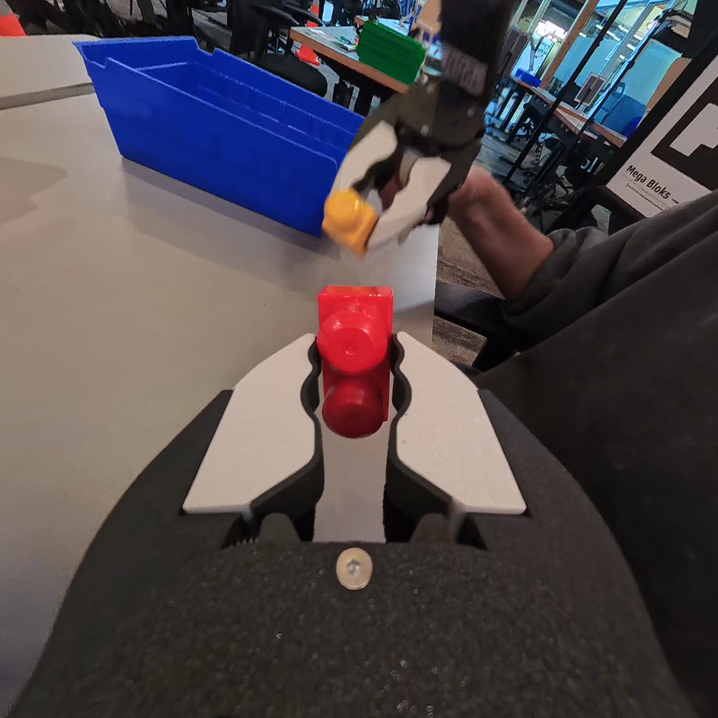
Query: Determine the distance from the spot at pixel 540,102 to the red two-stud block at 353,361. Say it as you would aloud.
Result: Five hundred twenty centimetres
Query: Estimate depth: the blue bin at 217,128. Say it as you would aloud.
Result: Thirty-three centimetres
Query: Which has the larger depth value, the red two-stud block at 353,361 or the grey table at 116,310?
Result: The grey table
